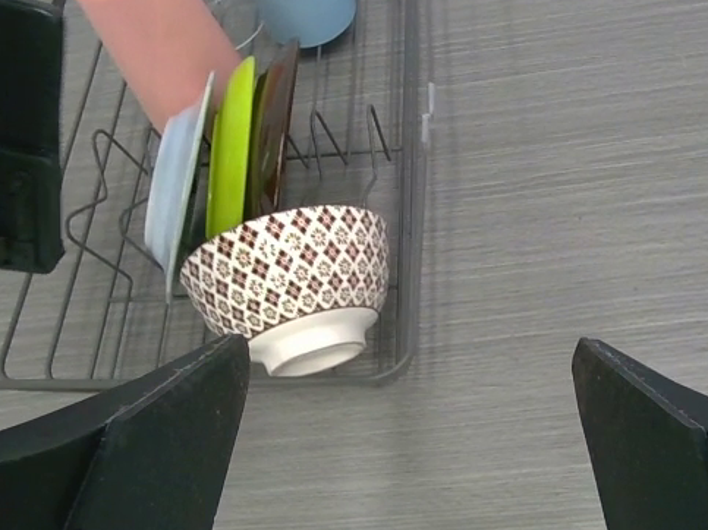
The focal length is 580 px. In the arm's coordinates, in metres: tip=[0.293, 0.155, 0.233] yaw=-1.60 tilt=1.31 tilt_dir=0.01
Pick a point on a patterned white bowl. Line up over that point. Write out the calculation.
Patterned white bowl: at (293, 281)
Going straight down, the gripper lands at: (469, 466)
Offset right in the image ~ -0.071 m
Offset up in the image ~ 0.069 m
Image right, in the arm's axes = (cos(yaw), sin(yaw)) = (cos(-1.60), sin(-1.60)) = (-0.029, -1.000)
Image up, in the arm's axes = (-sin(yaw), cos(yaw)) = (1.000, -0.029)
Move = offset right * image right + offset up * image up = -0.071 * (-0.029, -1.000) + 0.069 * (1.000, -0.029) = (0.071, 0.069) m
Target = tip + move = (0.293, 0.155) + (0.071, 0.069) = (0.364, 0.224) m
Distance to move = sqrt(0.071**2 + 0.069**2) = 0.099 m
Already lined up (within 0.02 m)? 0.099 >= 0.02, so no
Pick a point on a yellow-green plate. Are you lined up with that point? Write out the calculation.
Yellow-green plate: at (232, 123)
Going straight down, the gripper lands at: (469, 466)
Offset right in the image ~ -0.108 m
Offset up in the image ~ 0.154 m
Image right, in the arm's axes = (cos(yaw), sin(yaw)) = (cos(-1.60), sin(-1.60)) = (-0.029, -1.000)
Image up, in the arm's axes = (-sin(yaw), cos(yaw)) = (1.000, -0.029)
Move = offset right * image right + offset up * image up = -0.108 * (-0.029, -1.000) + 0.154 * (1.000, -0.029) = (0.157, 0.104) m
Target = tip + move = (0.293, 0.155) + (0.157, 0.104) = (0.450, 0.259) m
Distance to move = sqrt(0.157**2 + 0.104**2) = 0.188 m
Lined up (within 0.02 m)? 0.188 >= 0.02, so no
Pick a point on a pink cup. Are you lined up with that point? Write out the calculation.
Pink cup: at (163, 40)
Going straight down, the gripper lands at: (469, 466)
Offset right in the image ~ -0.172 m
Offset up in the image ~ 0.240 m
Image right, in the arm's axes = (cos(yaw), sin(yaw)) = (cos(-1.60), sin(-1.60)) = (-0.029, -1.000)
Image up, in the arm's axes = (-sin(yaw), cos(yaw)) = (1.000, -0.029)
Move = offset right * image right + offset up * image up = -0.172 * (-0.029, -1.000) + 0.240 * (1.000, -0.029) = (0.245, 0.165) m
Target = tip + move = (0.293, 0.155) + (0.245, 0.165) = (0.538, 0.320) m
Distance to move = sqrt(0.245**2 + 0.165**2) = 0.295 m
Lined up (within 0.02 m)? 0.295 >= 0.02, so no
